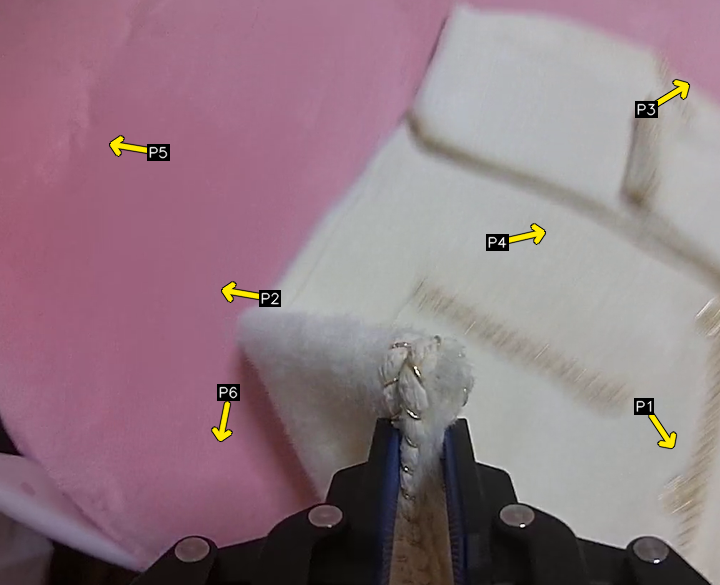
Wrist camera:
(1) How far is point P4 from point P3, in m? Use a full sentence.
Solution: The vector from point P4 to point P3 has a length of 0.322 m.
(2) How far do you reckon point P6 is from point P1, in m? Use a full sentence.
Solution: The 3D distance between point P6 and point P1 comes to 0.292 m.
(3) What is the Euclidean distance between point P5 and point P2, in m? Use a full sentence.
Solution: Going straight from point P5 to point P2 covers 0.205 m.
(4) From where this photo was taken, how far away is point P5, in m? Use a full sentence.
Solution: The depth of point P5 is 0.348 m.
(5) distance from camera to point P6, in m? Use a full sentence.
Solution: By my estimate, point P6 is 0.252 m from the camera.
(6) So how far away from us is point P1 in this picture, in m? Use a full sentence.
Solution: The range from the camera to point P1 is 0.224 m.
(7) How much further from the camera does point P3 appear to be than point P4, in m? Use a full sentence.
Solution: Subtracting the depth of point P4 from that of point P3 gives 0.073 m.
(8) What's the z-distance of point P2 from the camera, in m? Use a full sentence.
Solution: The camera sees point P2 at a depth of 0.289 m.
